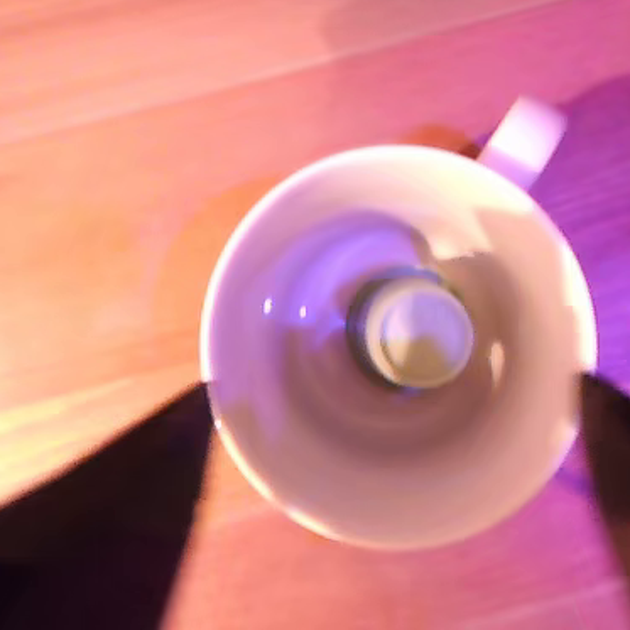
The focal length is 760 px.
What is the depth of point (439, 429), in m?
0.19
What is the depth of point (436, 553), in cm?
22.5
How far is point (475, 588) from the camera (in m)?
0.22
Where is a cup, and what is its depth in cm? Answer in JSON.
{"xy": [321, 477], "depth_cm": 17.0}
